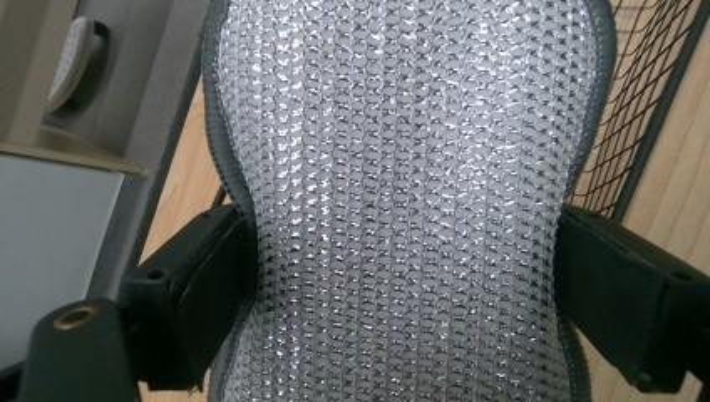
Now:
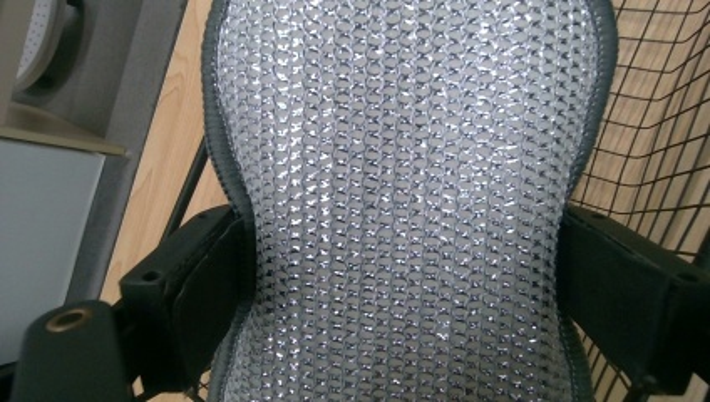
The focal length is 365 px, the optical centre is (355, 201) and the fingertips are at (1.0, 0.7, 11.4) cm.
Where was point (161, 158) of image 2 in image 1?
[184, 174]
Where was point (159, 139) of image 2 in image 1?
[183, 158]
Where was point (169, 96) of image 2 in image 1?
[194, 120]
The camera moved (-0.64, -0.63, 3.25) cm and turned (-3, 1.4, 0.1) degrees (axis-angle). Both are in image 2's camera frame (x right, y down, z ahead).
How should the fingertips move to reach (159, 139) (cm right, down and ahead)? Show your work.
Match in image 1: (183, 158)
Lens distortion: small
With the camera's turn undone = (183, 158) rotated by (3, -1.4, -0.1) degrees = (171, 138)
Parallax in x = 171 − 159 = 12 px
Pixels from centre = 171 − 355 = -184 px
Depth = (focal length × move right − pixels from centre × move ahead) / parallax = (365 × (-0.64) − (-184) × 3.25) / 12 = (-233.6 − (-598)) / 12 = 364.4 / 12 = 30.4 cm
Right of the camera = (x − centre x) × depth / focal length = (159 − 355) × 30.4 / 365 = -16.3 cm
Down from the camera = (y − centre y) × depth / focal length = (139 − 201) × 30.4 / 365 = -5.2 cm
From the fingertips = (right, down, depth) − fingertips = (-16.3, -5.2, 30.4) − (1.0, 0.7, 11.4) = (-17.3, -5.9, 19.0) cm
Would the fingertips close on that exact spot? no
